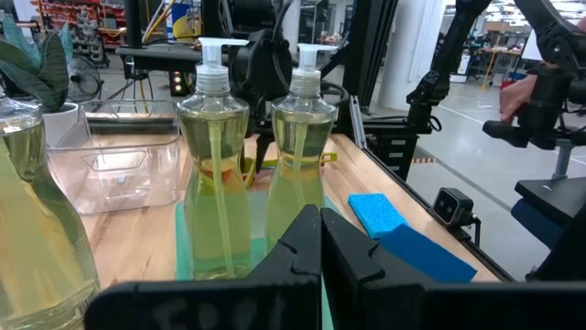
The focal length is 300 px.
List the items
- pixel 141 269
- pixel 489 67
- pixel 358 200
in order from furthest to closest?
pixel 489 67, pixel 358 200, pixel 141 269

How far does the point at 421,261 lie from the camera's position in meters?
0.35

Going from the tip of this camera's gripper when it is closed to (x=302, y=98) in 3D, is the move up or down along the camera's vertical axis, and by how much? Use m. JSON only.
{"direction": "up", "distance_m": 0.082}

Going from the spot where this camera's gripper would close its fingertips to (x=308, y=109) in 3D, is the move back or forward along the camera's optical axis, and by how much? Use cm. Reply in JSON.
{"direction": "forward", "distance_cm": 15.6}

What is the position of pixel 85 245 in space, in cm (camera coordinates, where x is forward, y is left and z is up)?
(27.7, 19.8, -7.3)

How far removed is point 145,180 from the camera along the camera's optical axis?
43.5 centimetres

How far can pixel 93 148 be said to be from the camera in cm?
38.7

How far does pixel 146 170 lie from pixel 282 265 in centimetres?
42.4

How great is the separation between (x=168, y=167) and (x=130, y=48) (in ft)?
2.92

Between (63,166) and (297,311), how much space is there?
0.47 m

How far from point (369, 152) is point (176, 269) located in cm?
47.8

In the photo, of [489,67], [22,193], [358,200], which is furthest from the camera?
[489,67]

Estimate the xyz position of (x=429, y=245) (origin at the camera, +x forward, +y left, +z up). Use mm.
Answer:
(365, -166, -96)

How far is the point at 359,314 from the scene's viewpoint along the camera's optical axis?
6.2cm

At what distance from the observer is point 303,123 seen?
0.862 feet

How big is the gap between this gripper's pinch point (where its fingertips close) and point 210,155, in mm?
171

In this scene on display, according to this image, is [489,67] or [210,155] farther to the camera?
[489,67]

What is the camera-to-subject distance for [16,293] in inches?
9.49

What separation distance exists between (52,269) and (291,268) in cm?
28.5

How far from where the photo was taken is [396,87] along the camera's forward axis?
162.70 inches

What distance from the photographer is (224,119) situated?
0.24 metres

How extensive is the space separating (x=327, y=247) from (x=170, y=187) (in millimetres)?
417

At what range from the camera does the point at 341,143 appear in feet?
2.34

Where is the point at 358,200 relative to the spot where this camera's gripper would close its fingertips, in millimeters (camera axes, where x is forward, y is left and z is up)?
(375, -93, -34)

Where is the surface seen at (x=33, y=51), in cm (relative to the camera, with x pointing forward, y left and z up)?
(57.1, 51.0, 22.5)

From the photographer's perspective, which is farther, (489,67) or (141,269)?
(489,67)
